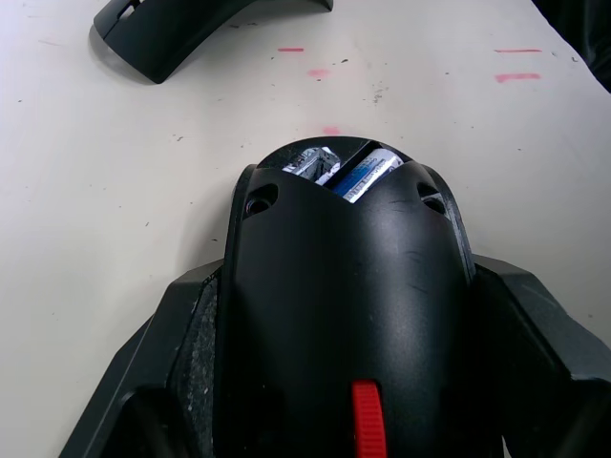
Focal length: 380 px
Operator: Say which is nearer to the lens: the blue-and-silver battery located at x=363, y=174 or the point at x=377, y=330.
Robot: The point at x=377, y=330 is nearer the lens.
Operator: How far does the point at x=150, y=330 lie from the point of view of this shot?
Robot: 6.3 centimeters from the camera.
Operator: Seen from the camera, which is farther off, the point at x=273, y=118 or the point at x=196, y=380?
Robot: the point at x=273, y=118
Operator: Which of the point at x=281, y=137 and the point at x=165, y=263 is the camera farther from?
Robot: That's the point at x=281, y=137.
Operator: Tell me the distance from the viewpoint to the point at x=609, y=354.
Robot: The point at x=609, y=354 sits about 5.7 centimeters away.
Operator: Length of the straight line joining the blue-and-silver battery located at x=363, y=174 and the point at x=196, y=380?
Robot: About 6.4 centimeters apart.
